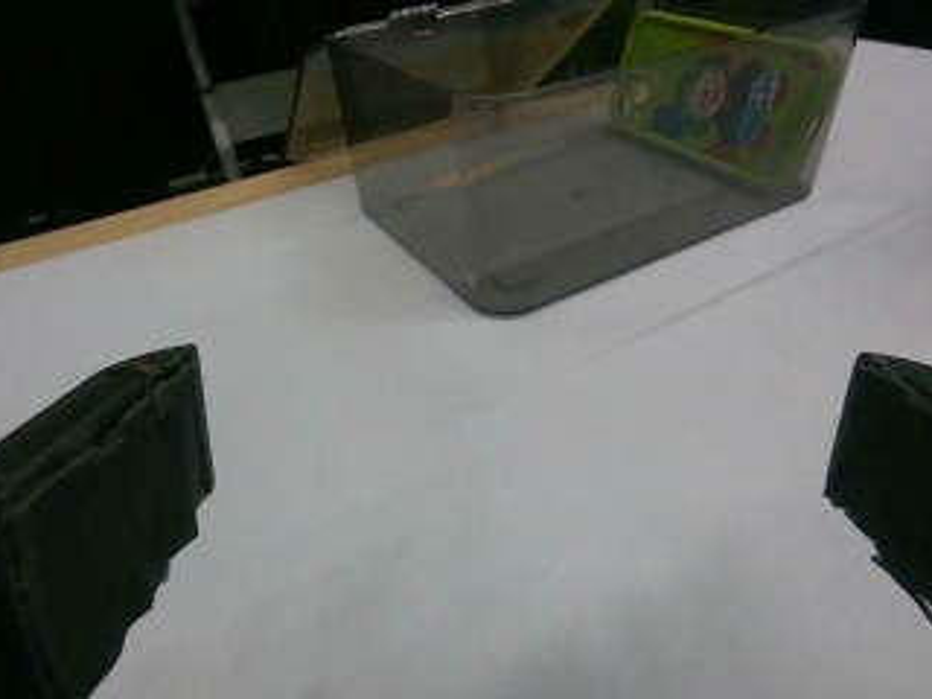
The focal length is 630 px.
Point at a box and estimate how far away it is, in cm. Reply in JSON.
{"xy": [578, 132], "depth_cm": 25.0}
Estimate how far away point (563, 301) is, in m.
0.30
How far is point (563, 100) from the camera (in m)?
0.24
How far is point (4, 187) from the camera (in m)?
1.64
